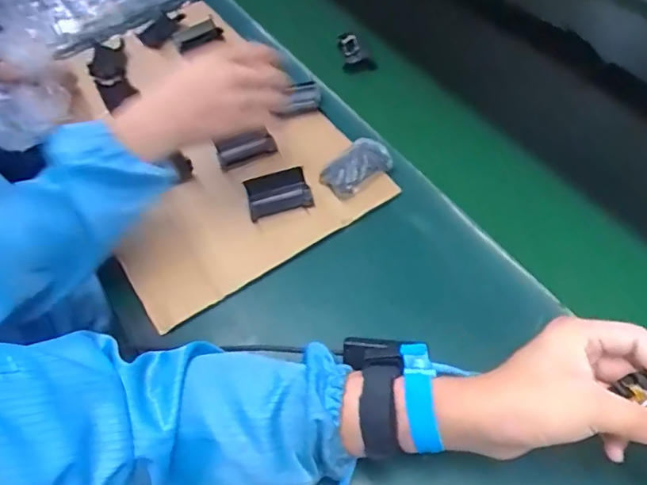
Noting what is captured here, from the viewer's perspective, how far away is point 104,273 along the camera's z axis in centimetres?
52.4

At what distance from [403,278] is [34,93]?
532 millimetres

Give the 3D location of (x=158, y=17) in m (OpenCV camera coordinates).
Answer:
(-0.258, -0.352, 0.827)

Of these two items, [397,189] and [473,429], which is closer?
[473,429]

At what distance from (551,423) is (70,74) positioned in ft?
2.308

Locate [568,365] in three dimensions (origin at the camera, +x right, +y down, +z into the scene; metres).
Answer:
(0.165, 0.083, 0.356)

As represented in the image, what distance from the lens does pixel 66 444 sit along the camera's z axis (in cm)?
31.1

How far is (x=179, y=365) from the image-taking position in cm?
41.3

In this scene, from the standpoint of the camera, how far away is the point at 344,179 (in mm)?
577

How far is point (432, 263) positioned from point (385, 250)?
5.0 cm

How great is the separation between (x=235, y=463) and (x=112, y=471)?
0.081 metres

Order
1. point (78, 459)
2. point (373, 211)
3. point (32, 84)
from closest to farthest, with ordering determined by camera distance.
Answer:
1. point (78, 459)
2. point (373, 211)
3. point (32, 84)

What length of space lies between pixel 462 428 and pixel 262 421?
0.461ft

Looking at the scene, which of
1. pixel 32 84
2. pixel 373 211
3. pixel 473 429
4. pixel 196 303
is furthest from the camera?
pixel 32 84

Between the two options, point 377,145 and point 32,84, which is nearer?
point 377,145

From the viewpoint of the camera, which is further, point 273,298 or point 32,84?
point 32,84

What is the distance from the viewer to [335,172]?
583 mm

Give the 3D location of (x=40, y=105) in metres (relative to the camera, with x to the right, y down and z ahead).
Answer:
(-0.365, -0.177, 0.682)

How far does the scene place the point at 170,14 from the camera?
0.842 meters

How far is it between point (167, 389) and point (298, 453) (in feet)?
0.356

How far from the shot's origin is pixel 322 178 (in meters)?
0.588

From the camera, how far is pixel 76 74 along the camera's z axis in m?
0.720

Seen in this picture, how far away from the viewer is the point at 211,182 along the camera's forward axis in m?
0.632
